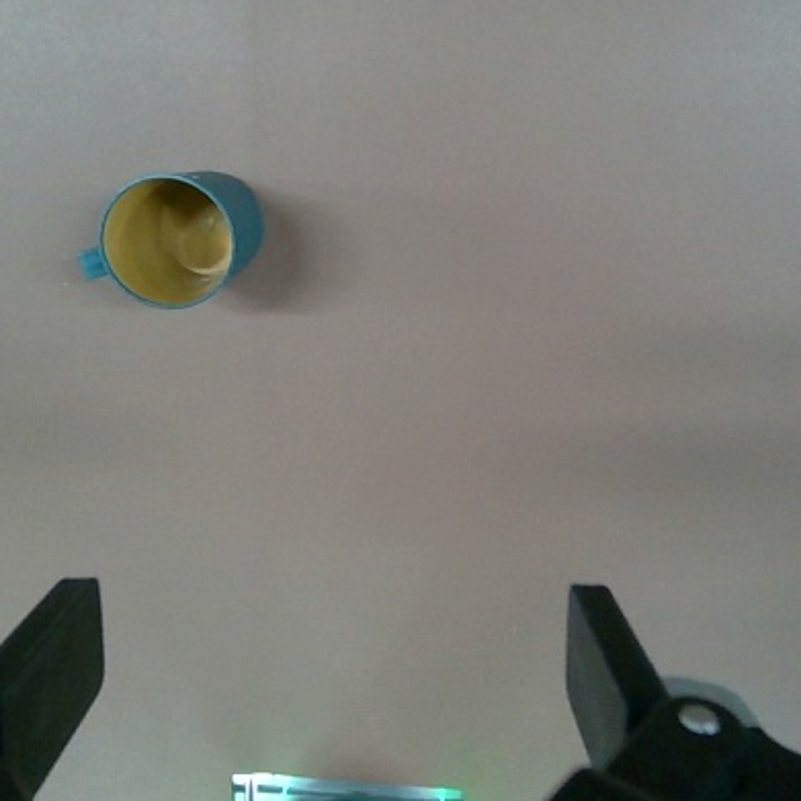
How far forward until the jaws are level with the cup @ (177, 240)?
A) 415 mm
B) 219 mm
A
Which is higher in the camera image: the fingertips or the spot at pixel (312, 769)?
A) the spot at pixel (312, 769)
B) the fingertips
B
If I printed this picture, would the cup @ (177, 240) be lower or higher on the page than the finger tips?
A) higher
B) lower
A
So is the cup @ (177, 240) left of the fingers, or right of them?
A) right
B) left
B
